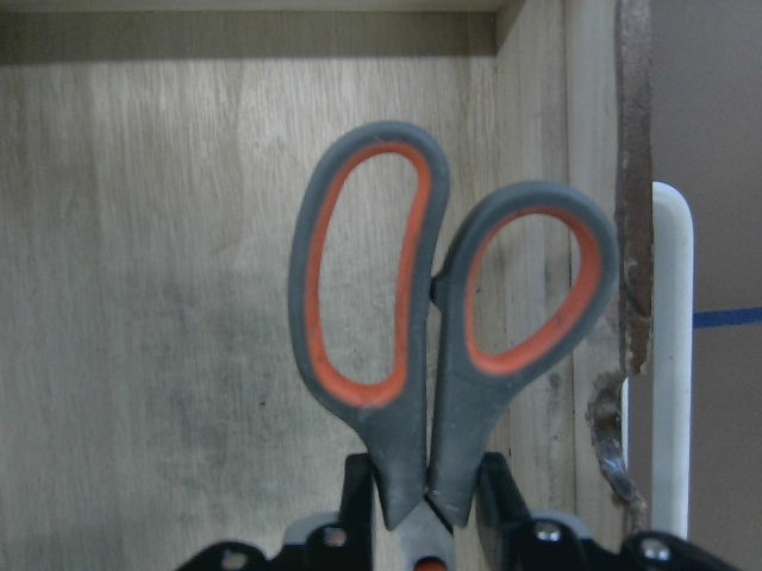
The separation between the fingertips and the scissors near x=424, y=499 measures 1.3 centimeters.
